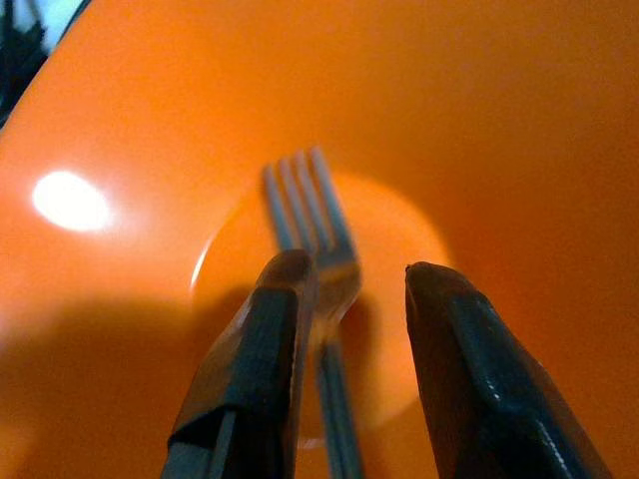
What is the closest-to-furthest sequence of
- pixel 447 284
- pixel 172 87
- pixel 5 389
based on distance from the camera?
pixel 447 284 → pixel 5 389 → pixel 172 87

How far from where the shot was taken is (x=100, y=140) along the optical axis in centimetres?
12.3

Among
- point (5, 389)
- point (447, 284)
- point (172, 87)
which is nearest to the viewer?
point (447, 284)

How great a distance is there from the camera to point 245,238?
145mm

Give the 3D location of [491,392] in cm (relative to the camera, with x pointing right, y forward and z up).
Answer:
(2.5, 6.0, -2.3)

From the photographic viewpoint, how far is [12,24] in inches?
12.20

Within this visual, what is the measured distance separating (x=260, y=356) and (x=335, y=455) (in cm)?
6.0

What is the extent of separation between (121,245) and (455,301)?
0.105 m

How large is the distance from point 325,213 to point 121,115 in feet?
0.238

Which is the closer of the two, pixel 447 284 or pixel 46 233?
pixel 447 284

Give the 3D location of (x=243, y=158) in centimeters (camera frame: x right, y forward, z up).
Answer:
(-2.8, 14.2, 2.9)

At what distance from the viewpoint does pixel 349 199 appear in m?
0.143

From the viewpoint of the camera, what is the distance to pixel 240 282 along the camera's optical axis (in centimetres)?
13.9

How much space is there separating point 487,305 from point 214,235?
0.335 feet

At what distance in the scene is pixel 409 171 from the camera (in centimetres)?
13.5

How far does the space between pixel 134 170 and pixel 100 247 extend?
27 mm

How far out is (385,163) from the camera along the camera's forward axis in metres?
0.138

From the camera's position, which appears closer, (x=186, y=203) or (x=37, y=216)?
(x=37, y=216)

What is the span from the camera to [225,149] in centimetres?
14.0

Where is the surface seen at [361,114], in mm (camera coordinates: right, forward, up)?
(13, 136, 42)

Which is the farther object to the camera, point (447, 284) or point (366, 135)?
point (366, 135)

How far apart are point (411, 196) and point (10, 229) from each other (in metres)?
0.118

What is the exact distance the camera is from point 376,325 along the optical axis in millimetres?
120
